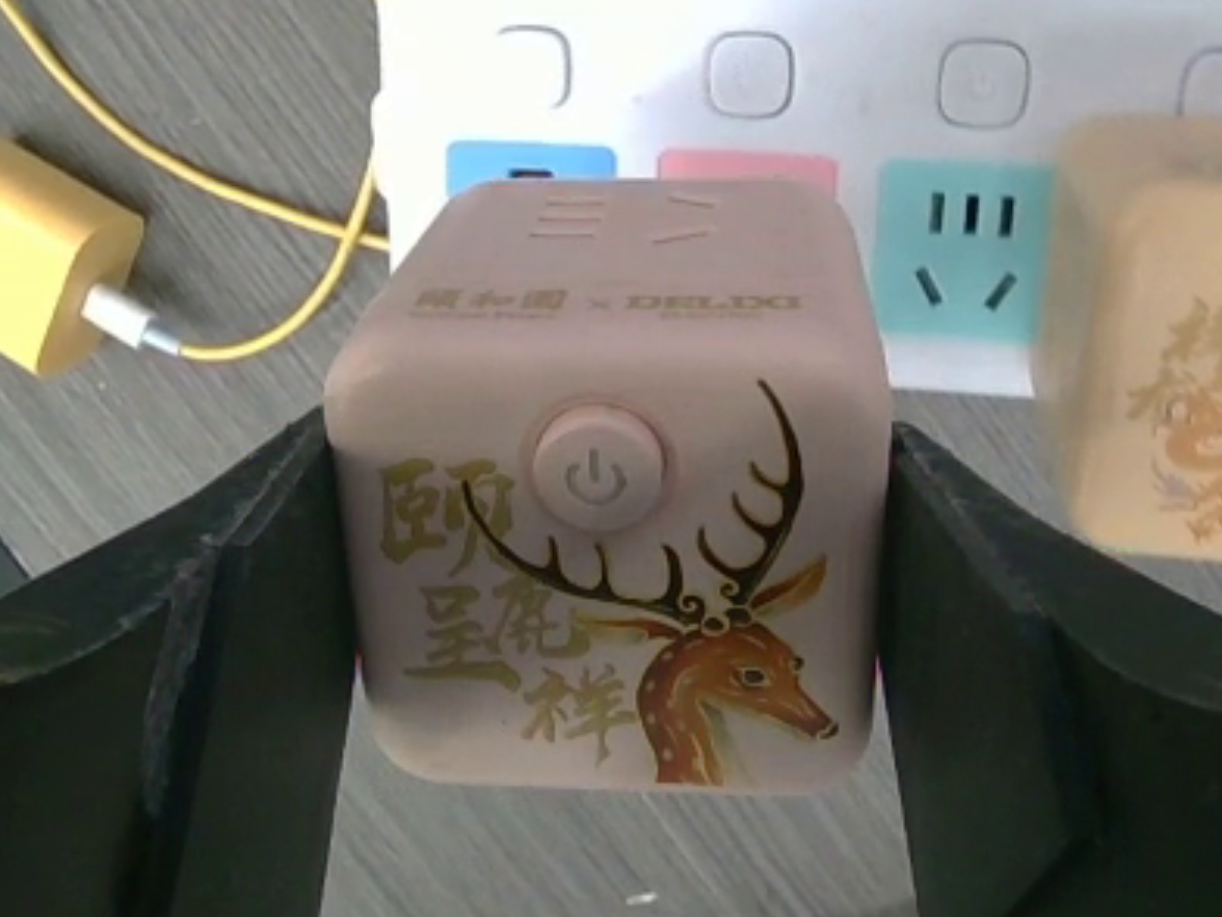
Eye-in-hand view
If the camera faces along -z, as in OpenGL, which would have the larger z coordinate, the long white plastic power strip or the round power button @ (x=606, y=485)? the round power button
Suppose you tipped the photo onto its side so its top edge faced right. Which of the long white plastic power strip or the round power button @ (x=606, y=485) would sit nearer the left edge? the round power button
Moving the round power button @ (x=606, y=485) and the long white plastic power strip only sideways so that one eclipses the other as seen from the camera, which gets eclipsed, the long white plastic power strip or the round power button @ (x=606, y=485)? the long white plastic power strip
